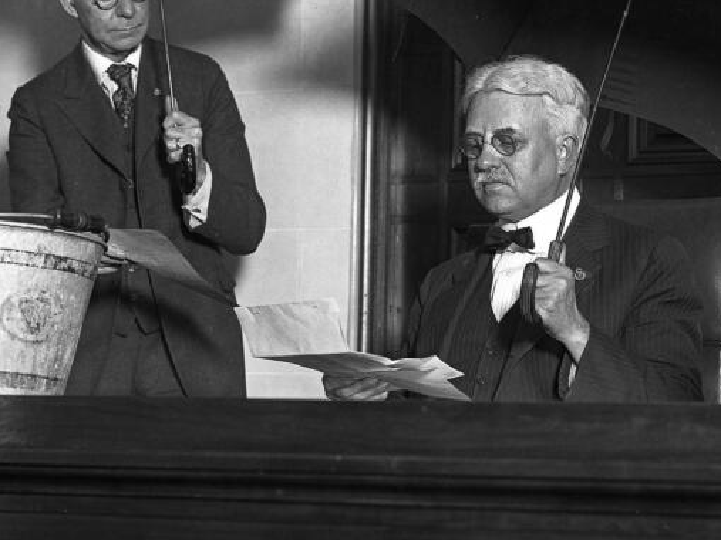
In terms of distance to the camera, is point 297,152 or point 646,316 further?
point 297,152

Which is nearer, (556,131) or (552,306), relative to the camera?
(552,306)

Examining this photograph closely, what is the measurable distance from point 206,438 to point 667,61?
1629mm

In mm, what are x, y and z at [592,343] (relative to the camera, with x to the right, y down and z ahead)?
(357, 113, 3155)

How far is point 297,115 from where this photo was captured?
477 cm

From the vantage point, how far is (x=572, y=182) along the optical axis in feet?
10.8

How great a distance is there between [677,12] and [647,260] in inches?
18.1

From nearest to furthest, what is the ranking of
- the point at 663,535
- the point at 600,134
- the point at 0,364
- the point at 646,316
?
the point at 663,535
the point at 0,364
the point at 646,316
the point at 600,134

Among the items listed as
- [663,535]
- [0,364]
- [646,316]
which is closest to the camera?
[663,535]

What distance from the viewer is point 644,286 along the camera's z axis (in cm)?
350

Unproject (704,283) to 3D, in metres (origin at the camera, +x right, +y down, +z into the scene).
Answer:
(0.61, 0.02, 3.65)

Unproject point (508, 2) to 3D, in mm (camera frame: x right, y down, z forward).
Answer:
(281, -509, 3854)

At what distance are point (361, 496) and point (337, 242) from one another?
2.52 m

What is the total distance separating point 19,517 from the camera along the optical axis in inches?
93.5

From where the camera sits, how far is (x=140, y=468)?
7.59ft

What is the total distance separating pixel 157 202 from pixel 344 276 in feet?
3.03

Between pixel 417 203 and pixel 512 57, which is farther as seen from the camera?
pixel 417 203

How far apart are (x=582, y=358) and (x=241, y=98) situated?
188 cm

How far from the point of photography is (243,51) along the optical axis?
4.83m

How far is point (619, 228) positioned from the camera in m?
3.60

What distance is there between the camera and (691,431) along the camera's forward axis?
209 centimetres

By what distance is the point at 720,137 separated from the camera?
3.60m

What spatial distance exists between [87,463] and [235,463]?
189 mm
